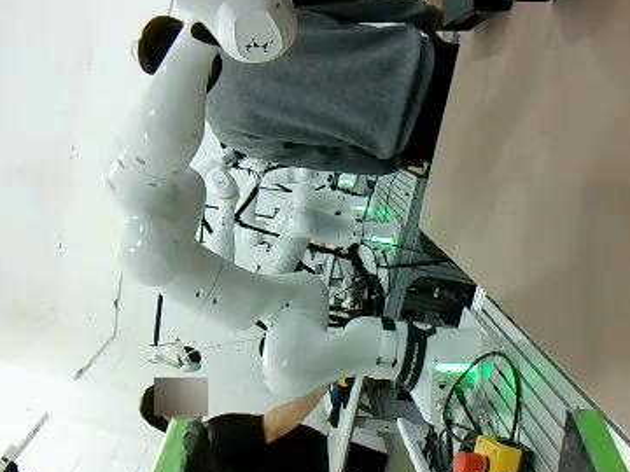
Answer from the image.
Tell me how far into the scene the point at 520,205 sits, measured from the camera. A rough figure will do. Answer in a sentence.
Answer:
The depth of the point at 520,205 is 74 centimetres.
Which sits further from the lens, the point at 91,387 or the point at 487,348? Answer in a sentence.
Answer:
In this photo, of the point at 487,348 and the point at 91,387, the more distant one is the point at 91,387.
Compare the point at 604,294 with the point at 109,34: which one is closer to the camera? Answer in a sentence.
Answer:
In the depth comparison of the point at 604,294 and the point at 109,34, the closer one is the point at 604,294.
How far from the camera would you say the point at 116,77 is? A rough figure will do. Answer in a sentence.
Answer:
Relative to the camera, the point at 116,77 sits at a depth of 507 centimetres.
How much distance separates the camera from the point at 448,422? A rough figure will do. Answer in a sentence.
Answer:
The estimated depth of the point at 448,422 from the camera is 105 centimetres.
